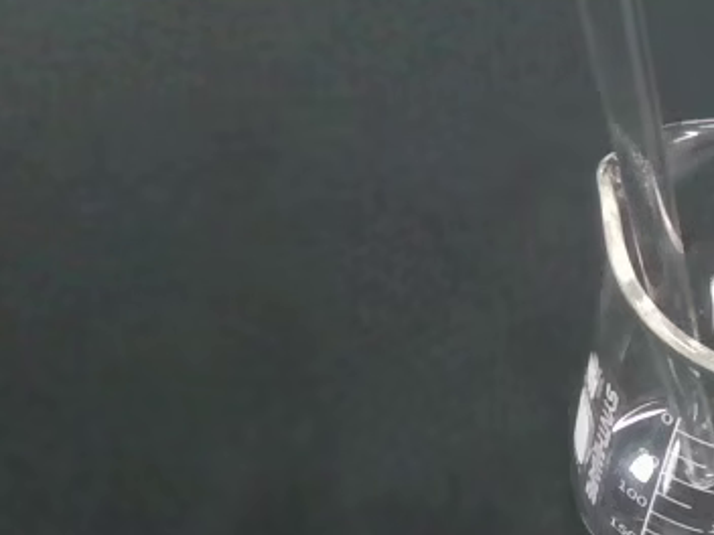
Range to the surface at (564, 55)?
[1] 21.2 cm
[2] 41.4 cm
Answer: [2]
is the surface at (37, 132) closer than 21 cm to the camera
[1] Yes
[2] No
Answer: [2]
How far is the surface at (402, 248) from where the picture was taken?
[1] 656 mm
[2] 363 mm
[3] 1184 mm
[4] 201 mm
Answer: [2]
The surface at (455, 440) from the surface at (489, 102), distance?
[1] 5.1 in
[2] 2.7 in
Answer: [1]
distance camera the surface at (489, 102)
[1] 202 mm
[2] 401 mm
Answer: [2]
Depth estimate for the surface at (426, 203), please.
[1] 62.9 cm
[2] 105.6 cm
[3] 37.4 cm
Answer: [3]
